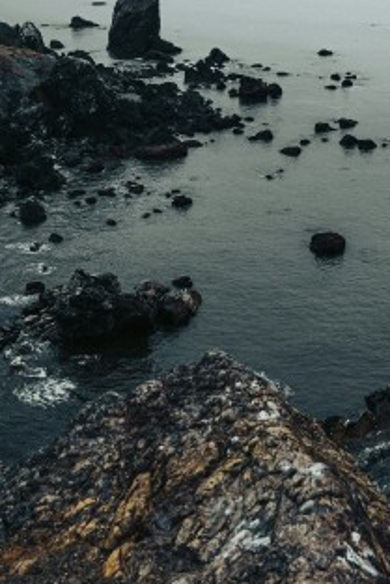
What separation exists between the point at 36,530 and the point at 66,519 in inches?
30.9

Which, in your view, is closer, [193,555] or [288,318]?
[193,555]

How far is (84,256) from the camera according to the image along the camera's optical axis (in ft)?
173

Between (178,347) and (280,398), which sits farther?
(178,347)

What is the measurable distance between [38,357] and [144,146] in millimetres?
41857

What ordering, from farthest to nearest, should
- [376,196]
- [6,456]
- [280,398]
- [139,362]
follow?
[376,196] → [139,362] → [6,456] → [280,398]

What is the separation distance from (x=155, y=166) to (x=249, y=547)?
60.8 m

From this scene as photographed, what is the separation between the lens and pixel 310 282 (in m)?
49.8

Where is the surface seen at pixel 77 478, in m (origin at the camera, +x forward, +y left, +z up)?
(19.31, 2.90, -4.54)

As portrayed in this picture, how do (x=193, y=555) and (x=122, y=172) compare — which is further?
(x=122, y=172)

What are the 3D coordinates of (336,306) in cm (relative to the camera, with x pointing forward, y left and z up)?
(4670, -898, -84)

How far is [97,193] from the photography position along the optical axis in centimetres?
6517

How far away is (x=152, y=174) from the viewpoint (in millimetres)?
71657

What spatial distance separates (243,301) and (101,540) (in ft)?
101

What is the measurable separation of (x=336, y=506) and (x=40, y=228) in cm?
4467

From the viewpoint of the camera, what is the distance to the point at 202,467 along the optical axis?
17.9 metres

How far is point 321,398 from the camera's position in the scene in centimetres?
3830

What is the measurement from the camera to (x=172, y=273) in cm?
5098

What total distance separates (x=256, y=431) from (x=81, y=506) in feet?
15.0

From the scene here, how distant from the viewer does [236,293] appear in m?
48.5

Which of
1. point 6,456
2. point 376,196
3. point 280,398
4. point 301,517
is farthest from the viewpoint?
point 376,196

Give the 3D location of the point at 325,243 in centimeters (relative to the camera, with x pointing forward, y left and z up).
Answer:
(5370, -963, 364)

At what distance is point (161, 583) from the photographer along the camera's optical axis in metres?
16.3
